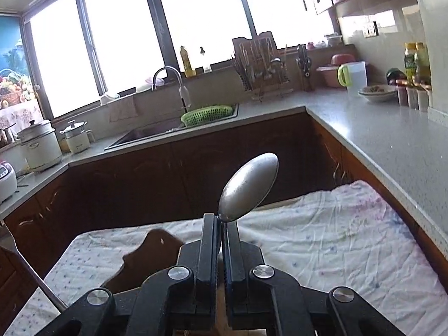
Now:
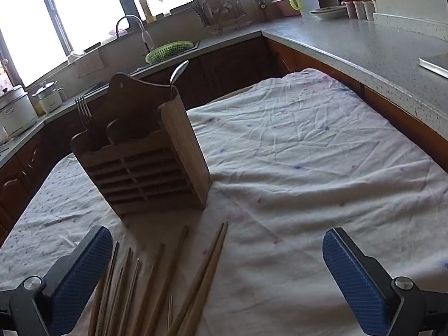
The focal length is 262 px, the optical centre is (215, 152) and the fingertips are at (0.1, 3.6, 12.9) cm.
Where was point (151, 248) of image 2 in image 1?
out of view
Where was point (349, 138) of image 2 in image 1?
[398, 304]
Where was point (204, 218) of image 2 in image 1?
out of view
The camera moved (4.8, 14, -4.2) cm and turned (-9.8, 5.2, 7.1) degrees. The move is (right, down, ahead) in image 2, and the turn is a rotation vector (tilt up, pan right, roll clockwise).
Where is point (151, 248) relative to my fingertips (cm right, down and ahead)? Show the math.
In image 1: out of view, so can't triangulate
Depth by eye ≈ 27.9 cm
Right of the camera ≈ -7.4 cm
Down from the camera ≈ 11.0 cm
Offset = (right, down, depth) - fingertips = (-7.4, 11.0, 27.9) - (0.1, 3.6, 12.9) = (-7.5, 7.4, 15.0) cm
Between the fingers? no
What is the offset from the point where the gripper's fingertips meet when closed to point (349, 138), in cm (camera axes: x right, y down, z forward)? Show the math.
In image 1: (398, 304)
Lens distortion: too large to triangulate
Depth by eye ≈ 31.8 cm
Right of the camera ≈ 18.1 cm
Down from the camera ≈ -1.8 cm
Offset = (right, down, depth) - fingertips = (18.1, -1.8, 31.8) - (0.1, 3.6, 12.9) = (18.0, -5.4, 18.9) cm
Between the fingers? no
